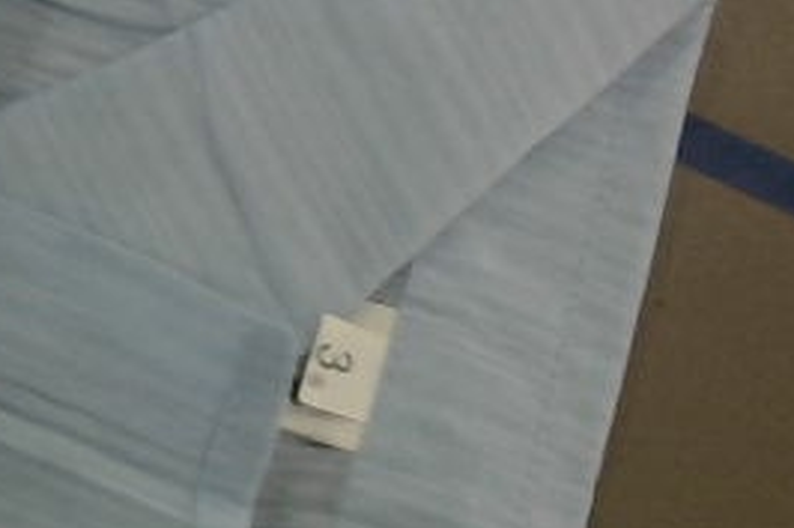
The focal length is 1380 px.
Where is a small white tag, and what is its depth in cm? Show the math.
Position in the image: (341, 374)
Edge pixels: (319, 439), (366, 304)
Apparent size = sqrt((366 - 319)**2 + (439 - 304)**2) = 143 px
Real size ~ 2.4 cm
Depth = focal length * real size / apparent size = 1380 * 2.4 / 143 = 23.2 cm
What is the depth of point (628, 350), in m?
0.233
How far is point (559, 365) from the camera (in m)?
0.229
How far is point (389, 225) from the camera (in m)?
0.226
